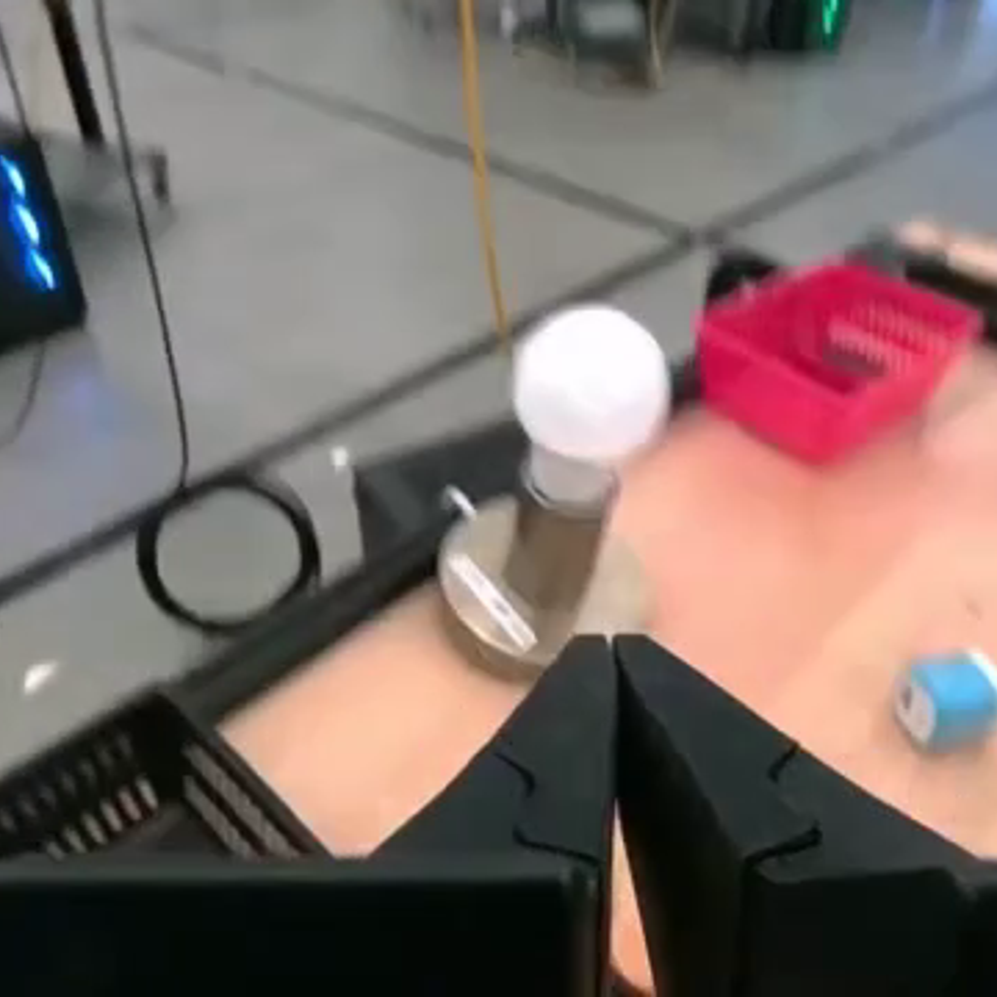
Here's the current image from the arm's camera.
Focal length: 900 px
Q: Would you say the white bulb is less than 10 cm from the gripper's fingertips? Answer yes or no.
A: No
Q: Would you say the black tray near (139, 785) is less than 70 cm from the gripper's fingertips? Answer yes or no.
A: Yes
